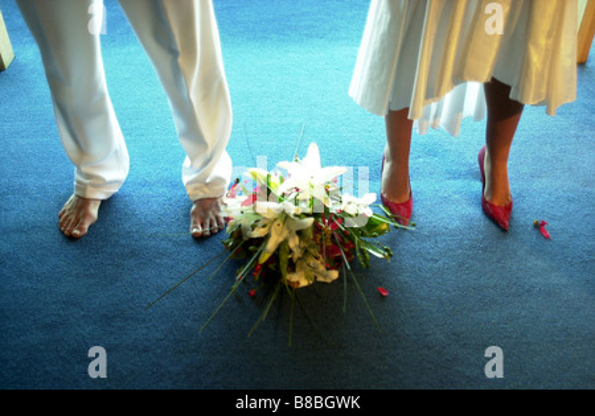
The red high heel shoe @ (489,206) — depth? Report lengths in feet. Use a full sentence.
The camera sees the red high heel shoe @ (489,206) at a depth of 6.5 ft.

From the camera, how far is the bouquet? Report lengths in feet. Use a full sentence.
From the look of it, the bouquet is 5.7 ft from the camera.

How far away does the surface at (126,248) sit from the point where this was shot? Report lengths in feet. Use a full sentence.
From where the picture was taken, the surface at (126,248) is about 6.3 ft away.

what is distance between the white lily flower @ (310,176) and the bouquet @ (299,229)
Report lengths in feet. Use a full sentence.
The distance from the white lily flower @ (310,176) to the bouquet @ (299,229) is 0.4 ft.

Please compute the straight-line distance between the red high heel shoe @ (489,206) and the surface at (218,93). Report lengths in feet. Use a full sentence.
The surface at (218,93) lies at a distance from the red high heel shoe @ (489,206) of about 2.3 ft.

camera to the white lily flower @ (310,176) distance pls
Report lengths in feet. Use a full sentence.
The white lily flower @ (310,176) is at a depth of 5.8 ft.

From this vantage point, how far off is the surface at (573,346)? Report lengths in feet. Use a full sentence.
Measured from the camera, the surface at (573,346) is 5.6 ft away.

